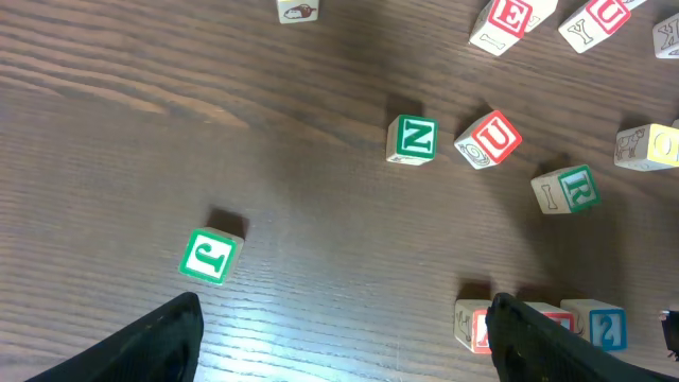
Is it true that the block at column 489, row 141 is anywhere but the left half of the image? Yes.
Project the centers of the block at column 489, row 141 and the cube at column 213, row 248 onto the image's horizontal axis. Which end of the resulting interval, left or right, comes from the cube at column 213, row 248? Left.
